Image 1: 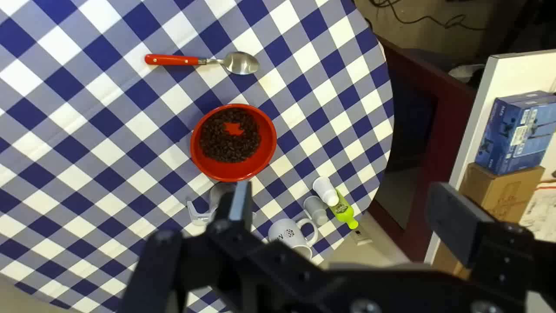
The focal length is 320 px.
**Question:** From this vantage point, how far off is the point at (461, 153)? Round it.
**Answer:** about 78 cm

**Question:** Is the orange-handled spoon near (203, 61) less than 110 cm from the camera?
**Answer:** yes

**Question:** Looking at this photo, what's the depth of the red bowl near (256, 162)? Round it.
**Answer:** about 66 cm

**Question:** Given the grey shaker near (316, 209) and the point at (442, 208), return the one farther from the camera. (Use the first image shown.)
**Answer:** the grey shaker near (316, 209)

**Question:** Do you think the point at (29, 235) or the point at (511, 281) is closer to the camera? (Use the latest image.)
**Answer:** the point at (511, 281)

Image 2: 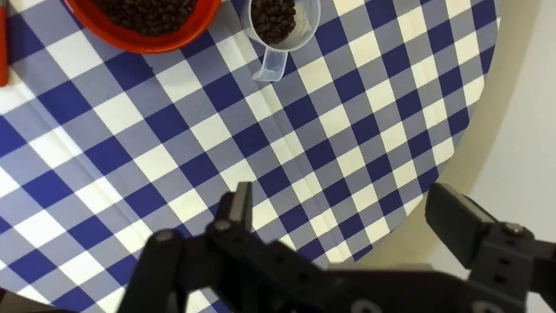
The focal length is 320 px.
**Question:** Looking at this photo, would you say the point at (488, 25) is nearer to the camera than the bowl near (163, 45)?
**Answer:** no

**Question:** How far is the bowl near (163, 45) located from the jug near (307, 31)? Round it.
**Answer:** about 17 cm

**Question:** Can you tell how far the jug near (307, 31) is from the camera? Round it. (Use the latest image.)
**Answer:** about 39 cm

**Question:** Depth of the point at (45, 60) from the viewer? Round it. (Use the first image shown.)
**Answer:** about 50 cm

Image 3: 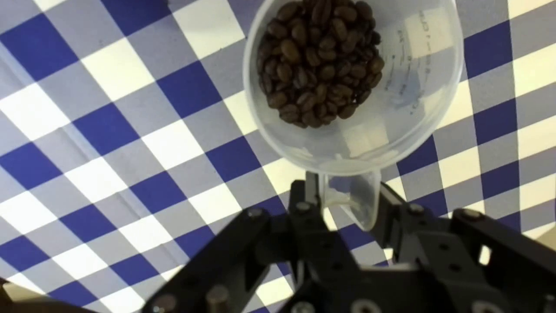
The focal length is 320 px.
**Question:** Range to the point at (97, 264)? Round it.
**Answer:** about 38 cm

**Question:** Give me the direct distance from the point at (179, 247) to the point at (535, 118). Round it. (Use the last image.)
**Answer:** about 42 cm

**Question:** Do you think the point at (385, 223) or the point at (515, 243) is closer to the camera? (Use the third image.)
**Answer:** the point at (515, 243)

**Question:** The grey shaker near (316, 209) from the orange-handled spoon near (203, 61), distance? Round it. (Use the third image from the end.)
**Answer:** about 41 cm

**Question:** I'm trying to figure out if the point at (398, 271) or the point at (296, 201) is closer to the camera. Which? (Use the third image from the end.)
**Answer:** the point at (398, 271)

